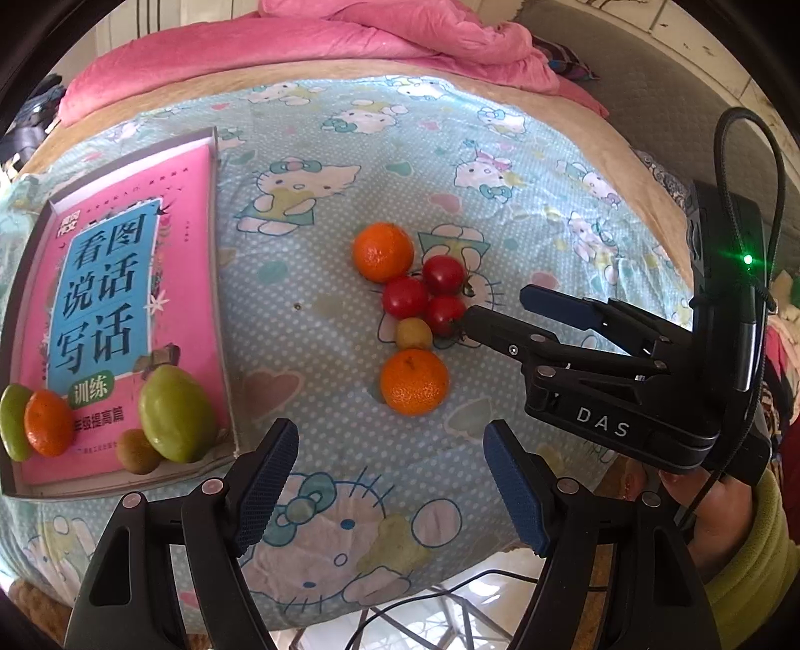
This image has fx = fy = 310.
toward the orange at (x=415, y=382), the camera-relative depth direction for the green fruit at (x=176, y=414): farther
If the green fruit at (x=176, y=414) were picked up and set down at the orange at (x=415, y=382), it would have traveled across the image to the right.
